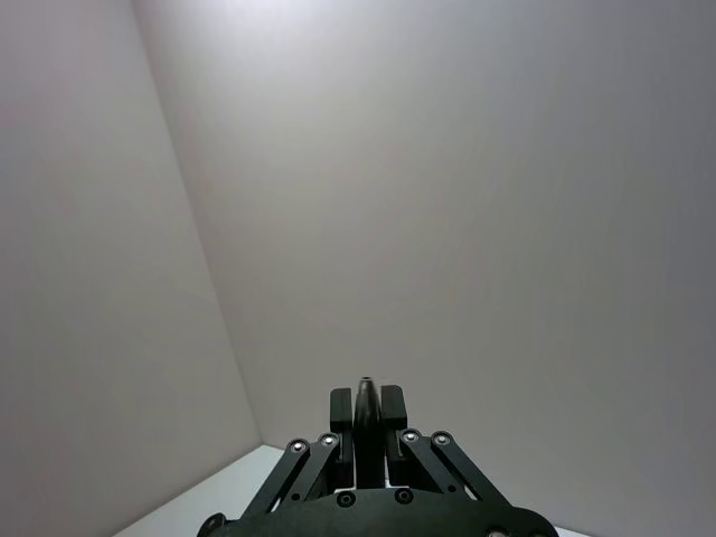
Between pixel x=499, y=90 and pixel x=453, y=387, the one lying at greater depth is pixel x=453, y=387.
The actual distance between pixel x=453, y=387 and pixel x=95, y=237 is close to 627 mm.
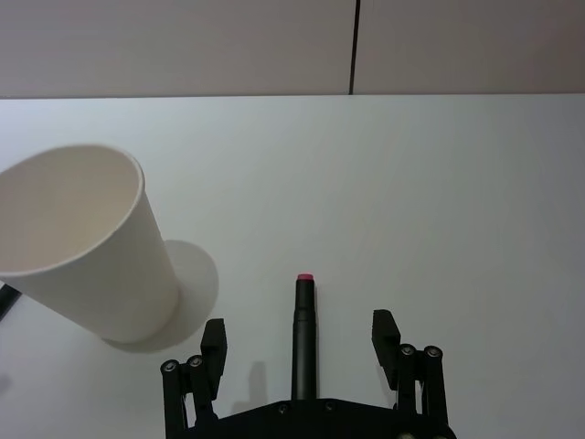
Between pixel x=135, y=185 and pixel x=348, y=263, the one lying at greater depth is pixel x=348, y=263.
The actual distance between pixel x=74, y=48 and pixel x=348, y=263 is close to 395 mm.
